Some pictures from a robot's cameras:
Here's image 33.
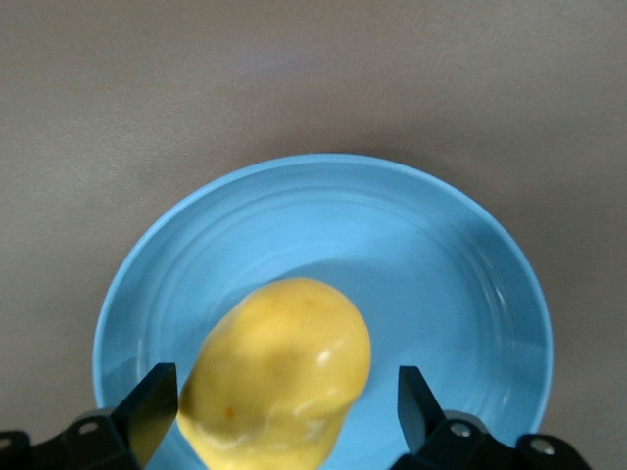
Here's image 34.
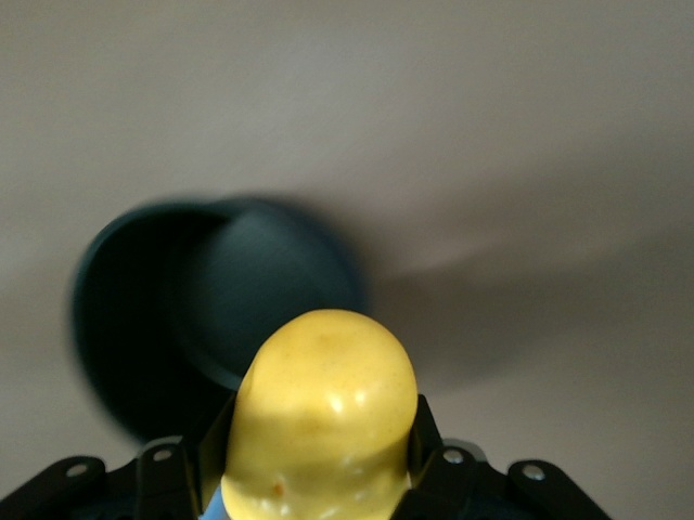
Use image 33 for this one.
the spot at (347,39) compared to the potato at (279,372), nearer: the potato at (279,372)
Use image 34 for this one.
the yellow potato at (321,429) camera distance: 13.6 centimetres
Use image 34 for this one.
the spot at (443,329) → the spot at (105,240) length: 21.5 centimetres
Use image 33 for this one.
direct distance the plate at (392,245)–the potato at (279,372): 7.6 centimetres
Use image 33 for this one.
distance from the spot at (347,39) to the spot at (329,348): 12.9 centimetres
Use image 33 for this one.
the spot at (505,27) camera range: 16.4 centimetres
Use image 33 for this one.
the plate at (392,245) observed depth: 17.6 centimetres
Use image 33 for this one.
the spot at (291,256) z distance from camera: 17.4 centimetres
